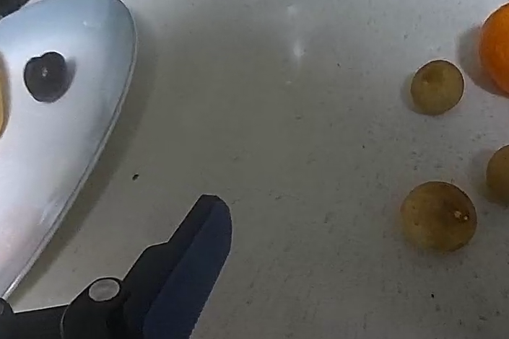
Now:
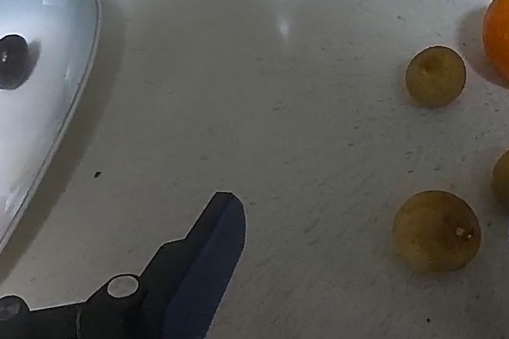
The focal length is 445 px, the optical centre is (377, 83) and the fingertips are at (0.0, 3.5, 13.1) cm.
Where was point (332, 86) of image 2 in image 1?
[343, 97]
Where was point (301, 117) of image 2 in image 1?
[316, 125]
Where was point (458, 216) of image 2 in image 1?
[456, 202]
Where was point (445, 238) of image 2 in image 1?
[445, 219]
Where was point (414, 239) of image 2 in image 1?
[417, 221]
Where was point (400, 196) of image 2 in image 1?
[405, 189]
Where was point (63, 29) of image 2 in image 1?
[101, 49]
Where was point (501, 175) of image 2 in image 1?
[494, 170]
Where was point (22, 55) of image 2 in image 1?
[60, 71]
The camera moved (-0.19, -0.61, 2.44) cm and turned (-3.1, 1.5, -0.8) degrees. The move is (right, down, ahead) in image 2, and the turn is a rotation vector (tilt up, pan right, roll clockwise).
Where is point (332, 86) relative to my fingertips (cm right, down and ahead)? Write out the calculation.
Same point in image 1: (343, 97)
Lens distortion: small
Without the rotation = (343, 97) rotated by (3.1, -1.5, 0.8) degrees = (331, 72)
Shift in y = 72 − 86 = -14 px
Pixels from centre = 72 − 83 = -11 px
Depth = (focal length × move down − pixels from centre × move ahead) / shift = (445 × (-0.61) − (-11) × 2.44) / (-14) = (-271.45 − (-26.84)) / (-14) = -244.61 / (-14) = 17.5 cm
Right of the camera = (x − centre x) × depth / focal length = (332 − 377) × 17.5 / 445 = -1.8 cm
Down from the camera = (y − centre y) × depth / focal length = (86 − 83) × 17.5 / 445 = 0.1 cm
Offset = (right, down, depth) − fingertips = (-1.8, 0.1, 17.5) − (0.0, 3.5, 13.1) = (-1.8, -3.4, 4.4) cm
Would the fingertips close on that exact spot? no
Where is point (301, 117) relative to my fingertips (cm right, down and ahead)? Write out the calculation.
Same point in image 1: (316, 125)
Lens distortion: small
Without the rotation = (316, 125) rotated by (3.1, -1.5, 0.8) degrees = (304, 100)
Shift in y = 100 − 117 = -17 px
Pixels from centre = 100 − 83 = 17 px
Depth = (focal length × move down − pixels from centre × move ahead) / shift = (445 × (-0.61) − 17 × 2.44) / (-17) = (-271.45 − 41.48) / (-17) = -312.93 / (-17) = 18.4 cm
Right of the camera = (x − centre x) × depth / focal length = (301 − 377) × 18.4 / 445 = -3.1 cm
Down from the camera = (y − centre y) × depth / focal length = (117 − 83) × 18.4 / 445 = 1.4 cm
Offset = (right, down, depth) − fingertips = (-3.1, 1.4, 18.4) − (0.0, 3.5, 13.1) = (-3.1, -2.1, 5.3) cm
Would the fingertips close on that exact spot? no
